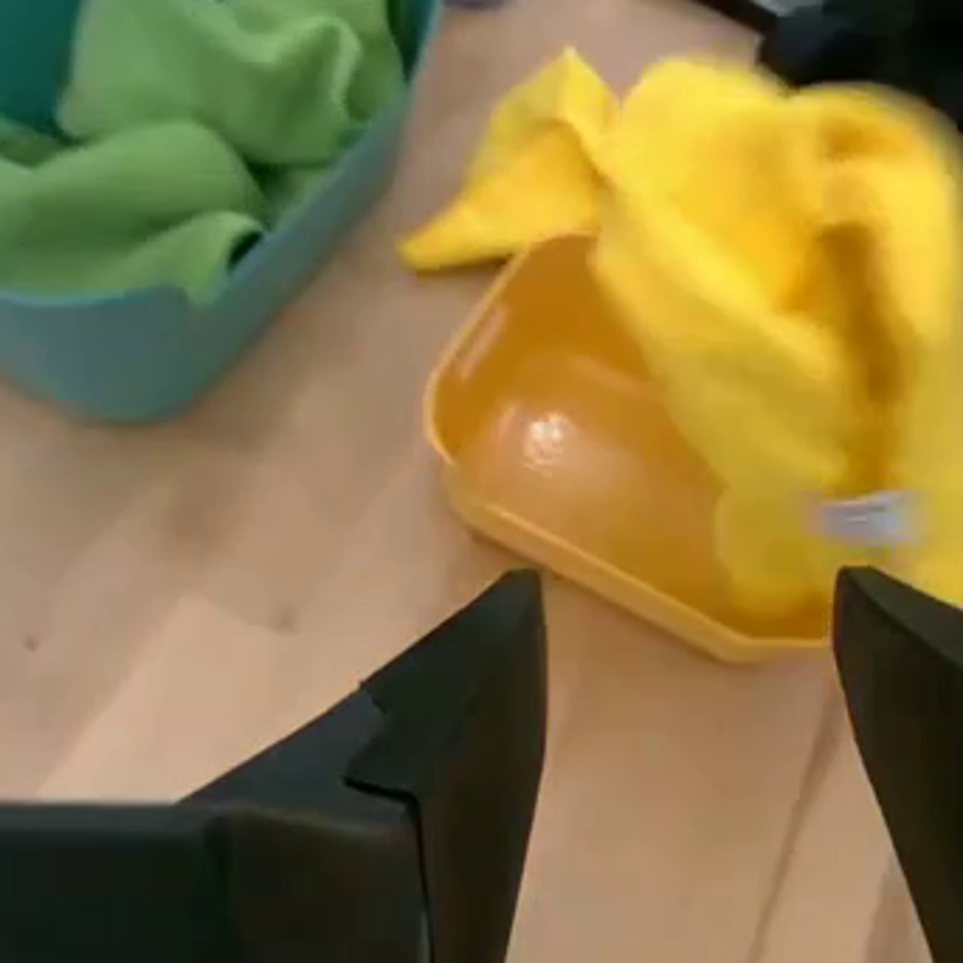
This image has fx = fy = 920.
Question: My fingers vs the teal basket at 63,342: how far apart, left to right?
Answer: left: 0.214 metres

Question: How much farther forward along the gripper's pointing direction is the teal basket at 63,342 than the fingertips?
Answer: approximately 0.238 metres

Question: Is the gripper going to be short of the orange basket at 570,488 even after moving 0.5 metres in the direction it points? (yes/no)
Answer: no

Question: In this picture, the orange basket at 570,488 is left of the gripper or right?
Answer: left

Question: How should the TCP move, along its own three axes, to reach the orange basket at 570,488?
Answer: left: 0.028 metres, down: 0.110 metres, forward: 0.325 metres

